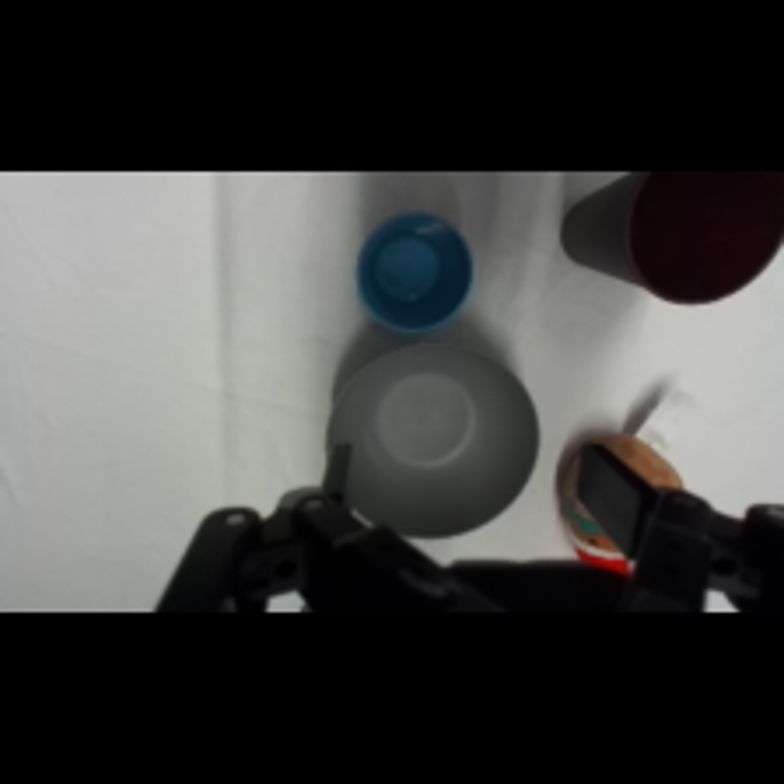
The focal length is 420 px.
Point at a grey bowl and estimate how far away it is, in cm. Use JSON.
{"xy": [446, 439], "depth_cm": 41.0}
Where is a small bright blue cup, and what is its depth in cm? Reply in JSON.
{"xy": [414, 274], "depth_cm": 36.5}
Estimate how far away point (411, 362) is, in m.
0.377
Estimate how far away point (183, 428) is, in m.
0.409
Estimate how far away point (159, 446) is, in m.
0.415
